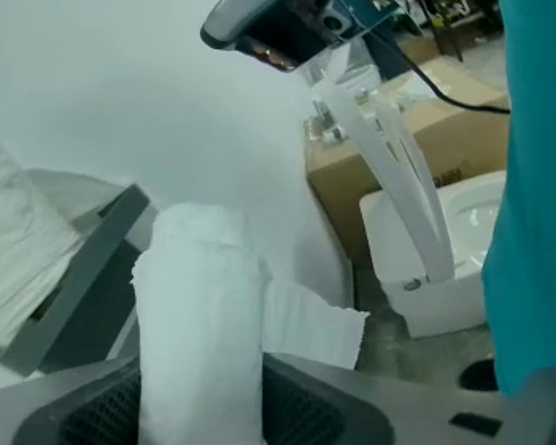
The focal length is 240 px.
Say the depth of the spot at (173, 390). I need it in centimetres.
around 7.7cm

Depth reading at the spot at (250, 348), in centimetres?
around 9.6cm

dist the spot at (194, 253) to the spot at (409, 248), in centimetres?
around 76.9cm

Need depth of the spot at (216, 194) from the camera. I need it in centimetres.
around 41.7cm

How far back from the lens is the spot at (409, 248), in centimetres?
around 72.8cm

Range to the spot at (194, 253), in centimetres?
around 9.6cm

